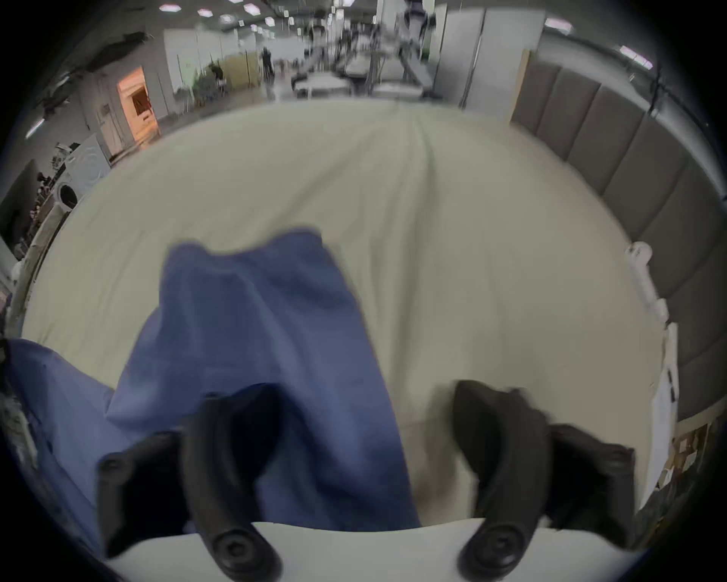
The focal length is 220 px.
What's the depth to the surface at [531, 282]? The camera is separated from the surface at [531, 282] by 0.132 metres.
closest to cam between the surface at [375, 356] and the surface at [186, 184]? Out of the surface at [375, 356] and the surface at [186, 184], closest to the camera is the surface at [375, 356].
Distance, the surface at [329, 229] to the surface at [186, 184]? The vector from the surface at [329, 229] to the surface at [186, 184] has a length of 0.214 metres.
